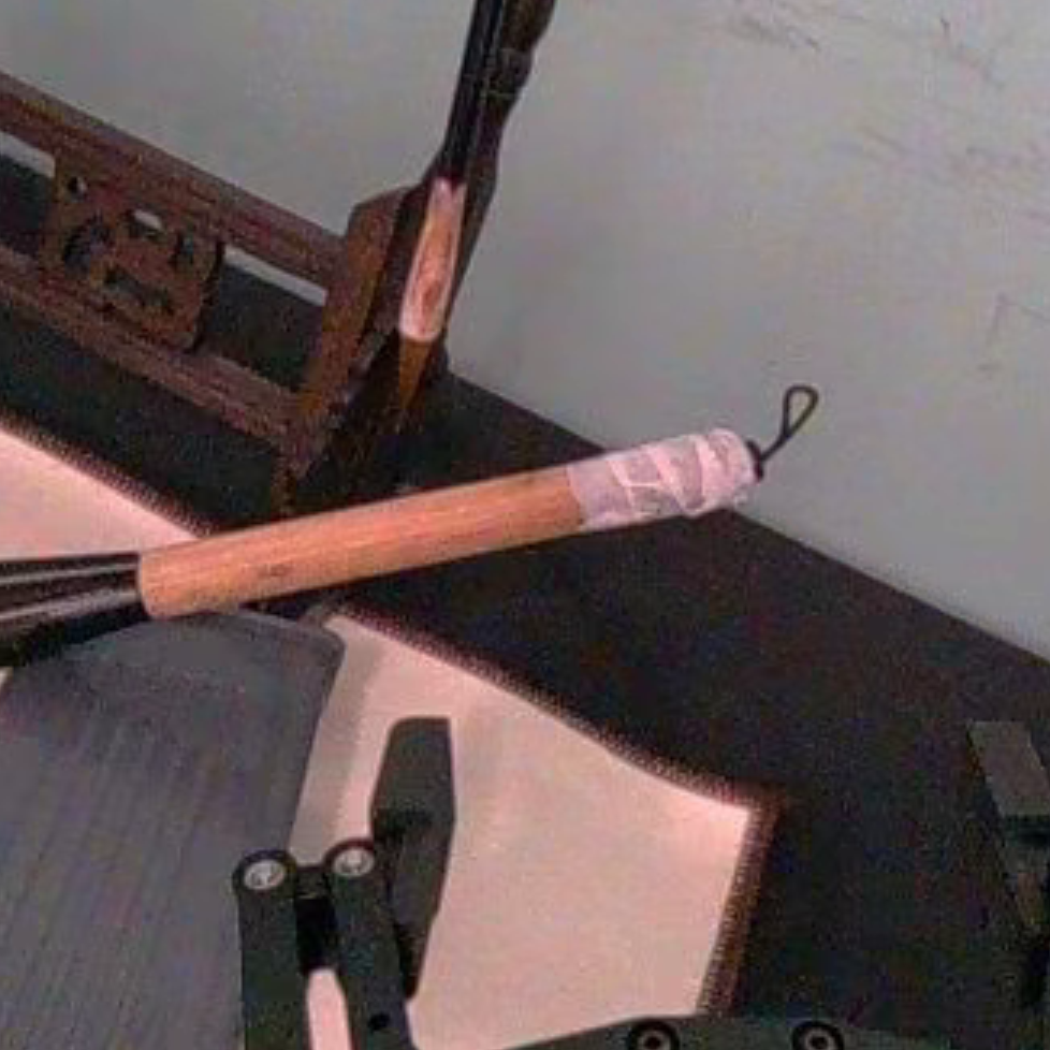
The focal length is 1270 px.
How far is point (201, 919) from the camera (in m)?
0.221
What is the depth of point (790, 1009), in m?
0.294
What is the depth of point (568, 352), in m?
0.484
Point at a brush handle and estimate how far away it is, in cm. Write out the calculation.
Location: (681, 478)
Opposite edges: (140, 583), (753, 463)
Size in pixels = sqrt((753 - 140)**2 + (583 - 463)**2) = 625 px
Actual size ~ 11.4 cm
Depth = focal length * actual size / size in pixels = 1270 * 11.4 / 625 = 23.2 cm
